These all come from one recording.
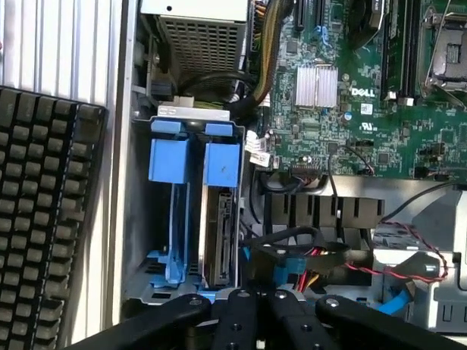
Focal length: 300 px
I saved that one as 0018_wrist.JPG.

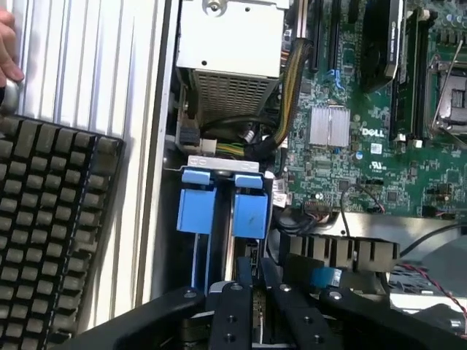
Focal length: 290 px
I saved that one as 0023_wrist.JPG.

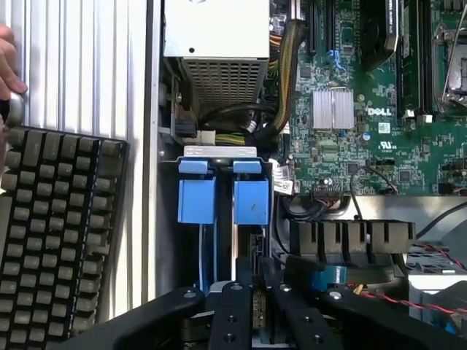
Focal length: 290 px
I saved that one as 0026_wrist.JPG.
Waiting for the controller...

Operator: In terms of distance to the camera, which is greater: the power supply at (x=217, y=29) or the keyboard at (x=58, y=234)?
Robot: the keyboard
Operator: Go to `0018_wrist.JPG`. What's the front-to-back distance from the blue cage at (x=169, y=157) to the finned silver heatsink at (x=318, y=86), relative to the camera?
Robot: about 136 millimeters
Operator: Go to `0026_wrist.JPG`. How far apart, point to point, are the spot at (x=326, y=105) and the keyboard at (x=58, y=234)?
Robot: about 316 millimeters
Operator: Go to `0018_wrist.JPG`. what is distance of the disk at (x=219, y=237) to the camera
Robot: about 194 millimeters
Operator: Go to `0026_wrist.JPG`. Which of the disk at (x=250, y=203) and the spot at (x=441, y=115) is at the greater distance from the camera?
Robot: the spot at (x=441, y=115)
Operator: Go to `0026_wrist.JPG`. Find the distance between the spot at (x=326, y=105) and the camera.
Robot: about 309 millimeters
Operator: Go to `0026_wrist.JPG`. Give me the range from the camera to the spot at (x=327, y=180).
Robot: about 313 millimeters
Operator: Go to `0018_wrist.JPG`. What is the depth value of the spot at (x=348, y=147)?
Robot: about 320 millimeters
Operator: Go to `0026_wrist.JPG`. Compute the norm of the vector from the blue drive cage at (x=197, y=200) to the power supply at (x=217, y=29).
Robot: about 103 millimeters
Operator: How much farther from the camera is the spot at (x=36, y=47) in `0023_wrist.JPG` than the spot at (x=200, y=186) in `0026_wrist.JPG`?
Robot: 157 millimeters
